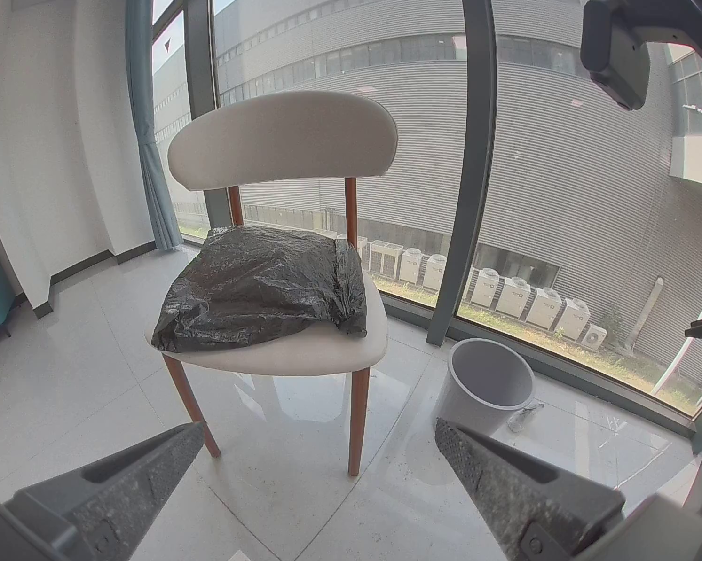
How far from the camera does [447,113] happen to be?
2.331 ft

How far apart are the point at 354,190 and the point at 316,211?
0.623 metres

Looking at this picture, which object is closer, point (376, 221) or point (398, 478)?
point (398, 478)

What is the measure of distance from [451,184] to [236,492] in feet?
3.610

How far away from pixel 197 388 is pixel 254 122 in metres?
0.776

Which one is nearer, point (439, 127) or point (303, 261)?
point (303, 261)

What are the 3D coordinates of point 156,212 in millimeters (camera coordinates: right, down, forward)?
(-1458, -570, 1487)

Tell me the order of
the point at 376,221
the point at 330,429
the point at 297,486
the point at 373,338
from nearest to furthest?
the point at 373,338 → the point at 297,486 → the point at 330,429 → the point at 376,221

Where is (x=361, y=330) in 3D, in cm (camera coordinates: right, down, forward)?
(1.4, 6.3, 30.8)

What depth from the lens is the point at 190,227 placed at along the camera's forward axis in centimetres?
181.9

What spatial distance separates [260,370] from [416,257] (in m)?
0.831

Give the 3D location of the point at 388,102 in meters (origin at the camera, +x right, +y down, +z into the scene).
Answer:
(0.152, -0.639, 0.786)

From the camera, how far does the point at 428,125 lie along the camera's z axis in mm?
760

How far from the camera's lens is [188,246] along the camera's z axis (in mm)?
1768

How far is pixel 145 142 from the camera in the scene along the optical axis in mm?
1306

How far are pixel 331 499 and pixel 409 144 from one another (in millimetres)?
1080

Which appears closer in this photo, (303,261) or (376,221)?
(303,261)

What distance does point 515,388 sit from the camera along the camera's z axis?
20.43 inches

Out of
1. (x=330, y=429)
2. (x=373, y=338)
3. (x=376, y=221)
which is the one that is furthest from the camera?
(x=376, y=221)

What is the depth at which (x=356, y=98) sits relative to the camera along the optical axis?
1.362 feet

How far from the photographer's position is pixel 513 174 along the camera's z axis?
27.72 inches

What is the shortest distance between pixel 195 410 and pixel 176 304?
0.245 m

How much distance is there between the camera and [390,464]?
1.675 feet
